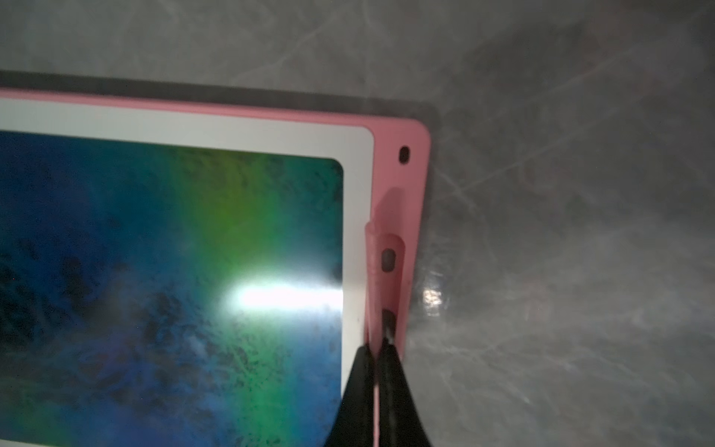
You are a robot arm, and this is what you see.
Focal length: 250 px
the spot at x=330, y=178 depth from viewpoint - 0.077 m
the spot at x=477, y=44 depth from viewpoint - 0.066 m
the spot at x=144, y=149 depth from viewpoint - 0.078 m
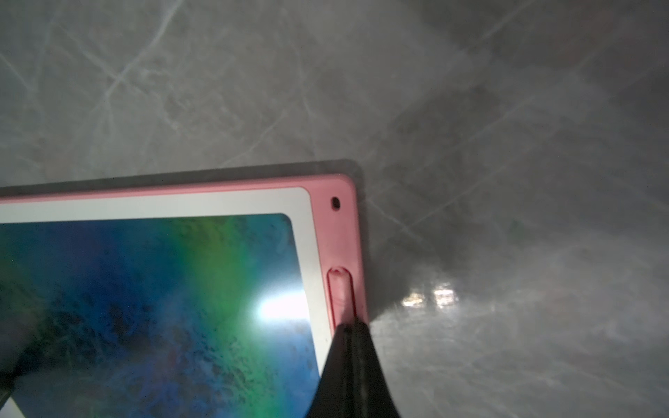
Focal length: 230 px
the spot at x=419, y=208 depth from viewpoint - 0.074 m
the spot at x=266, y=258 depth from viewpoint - 0.085 m
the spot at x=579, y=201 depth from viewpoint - 0.066 m
